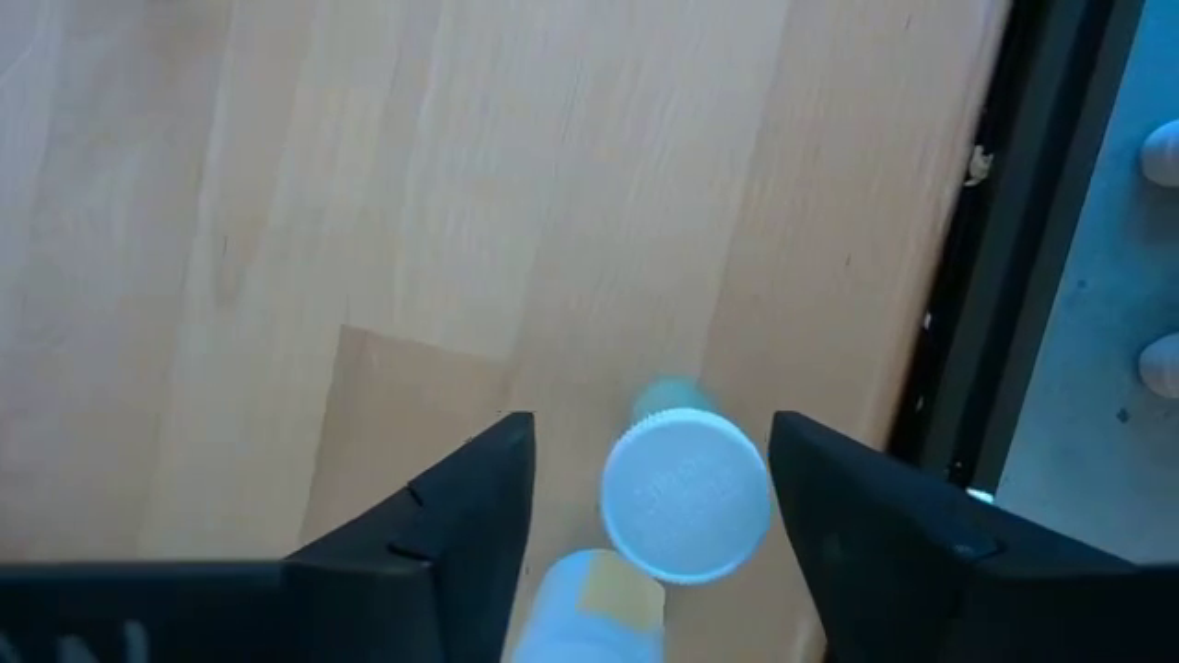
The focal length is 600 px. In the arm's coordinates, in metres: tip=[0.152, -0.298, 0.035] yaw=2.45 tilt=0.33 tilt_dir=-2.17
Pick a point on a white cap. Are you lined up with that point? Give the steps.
White cap: at (686, 481)
Spot straight below the gripper: (650, 441)
Offset right in the picture ≈ 0.005 m
Offset up in the picture ≈ -0.003 m
Picture right, in the arm's axes = (cos(yaw), sin(yaw)) = (cos(2.45), sin(2.45)) = (-0.770, 0.638)
Picture up, in the arm's axes = (-sin(yaw), cos(yaw)) = (-0.638, -0.770)
Move = offset right × picture right + offset up × picture up = 0.005 × (-0.770, 0.638) + (-0.003) × (-0.638, -0.770) = (-0.002, 0.005) m
Target = tip + move = (0.152, -0.298) + (-0.002, 0.005) = (0.150, -0.293) m
Distance to move = √((-0.002)² + 0.005²) = 0.005 m
Lined up (within 0.02 m)? 0.005 < 0.02, so yes
